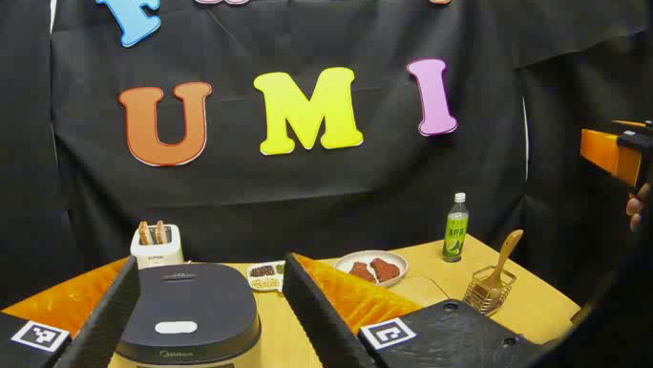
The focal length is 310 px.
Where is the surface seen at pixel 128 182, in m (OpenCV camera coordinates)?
(-0.636, 0.014, 0.842)

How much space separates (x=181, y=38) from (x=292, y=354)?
1.070 meters

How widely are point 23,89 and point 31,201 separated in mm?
433

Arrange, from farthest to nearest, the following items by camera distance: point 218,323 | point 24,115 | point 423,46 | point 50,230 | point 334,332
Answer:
point 423,46
point 50,230
point 24,115
point 218,323
point 334,332

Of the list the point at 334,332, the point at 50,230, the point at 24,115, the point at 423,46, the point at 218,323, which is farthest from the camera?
the point at 423,46

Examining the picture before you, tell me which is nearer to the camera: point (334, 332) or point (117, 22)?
point (334, 332)

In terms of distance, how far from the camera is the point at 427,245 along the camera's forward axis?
96.5cm

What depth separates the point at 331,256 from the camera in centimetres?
108.5

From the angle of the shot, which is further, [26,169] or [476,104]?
[476,104]

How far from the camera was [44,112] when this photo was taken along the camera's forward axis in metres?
0.652

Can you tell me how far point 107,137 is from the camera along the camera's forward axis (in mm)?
797

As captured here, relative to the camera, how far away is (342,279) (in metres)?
0.131

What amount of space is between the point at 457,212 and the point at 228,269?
619mm

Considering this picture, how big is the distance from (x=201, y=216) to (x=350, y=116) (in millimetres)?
624

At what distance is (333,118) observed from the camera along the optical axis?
998 mm

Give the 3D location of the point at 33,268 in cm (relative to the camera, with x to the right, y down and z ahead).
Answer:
(-89.3, 39.4, 62.5)

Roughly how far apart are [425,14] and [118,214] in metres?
1.409

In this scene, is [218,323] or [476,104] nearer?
[218,323]

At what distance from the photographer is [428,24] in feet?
3.252

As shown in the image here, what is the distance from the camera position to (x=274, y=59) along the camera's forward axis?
924 millimetres

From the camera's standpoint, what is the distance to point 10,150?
0.534 meters

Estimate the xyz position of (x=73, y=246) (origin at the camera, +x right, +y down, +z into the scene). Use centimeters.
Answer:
(-86.2, 31.3, 79.9)

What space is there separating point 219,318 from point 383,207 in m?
0.830
